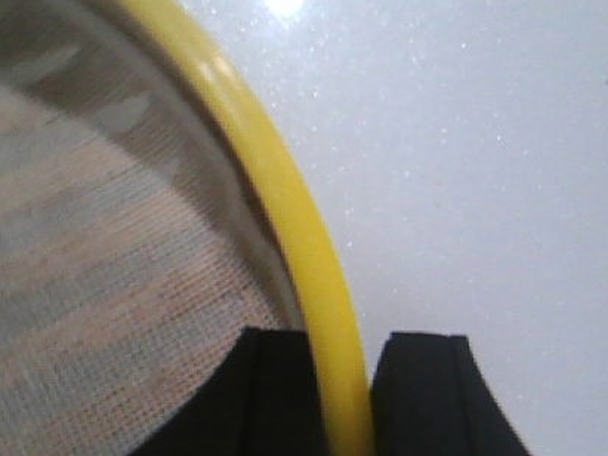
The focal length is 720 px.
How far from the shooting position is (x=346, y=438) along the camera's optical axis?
3.91 inches

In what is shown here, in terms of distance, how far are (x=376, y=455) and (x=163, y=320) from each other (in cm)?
7.2

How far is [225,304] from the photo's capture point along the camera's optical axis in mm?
152

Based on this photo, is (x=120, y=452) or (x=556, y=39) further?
(x=556, y=39)

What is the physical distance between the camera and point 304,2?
18.8cm

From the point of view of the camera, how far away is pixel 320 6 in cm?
18.8

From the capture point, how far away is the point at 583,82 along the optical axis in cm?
18.1

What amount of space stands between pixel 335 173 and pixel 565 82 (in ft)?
0.209

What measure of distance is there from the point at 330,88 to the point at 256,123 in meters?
0.051

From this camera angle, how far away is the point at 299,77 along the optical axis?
18.4 cm

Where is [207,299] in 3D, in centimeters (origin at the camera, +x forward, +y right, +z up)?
(15.3, -2.0, -1.5)

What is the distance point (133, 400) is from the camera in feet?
0.485

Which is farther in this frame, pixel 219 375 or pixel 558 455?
pixel 558 455

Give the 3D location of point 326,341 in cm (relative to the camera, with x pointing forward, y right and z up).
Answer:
(10.8, 0.3, -1.7)

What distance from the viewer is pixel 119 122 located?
0.160m

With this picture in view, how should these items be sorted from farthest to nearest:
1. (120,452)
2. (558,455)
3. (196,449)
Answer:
1. (558,455)
2. (120,452)
3. (196,449)

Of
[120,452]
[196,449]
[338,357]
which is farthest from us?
[120,452]

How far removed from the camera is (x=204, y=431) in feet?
0.281

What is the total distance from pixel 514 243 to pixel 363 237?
0.037m

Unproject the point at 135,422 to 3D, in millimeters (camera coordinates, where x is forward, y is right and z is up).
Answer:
(146, -33, -38)

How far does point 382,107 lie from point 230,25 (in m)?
0.044

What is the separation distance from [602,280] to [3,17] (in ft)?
0.482

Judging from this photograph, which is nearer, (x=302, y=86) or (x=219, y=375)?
(x=219, y=375)
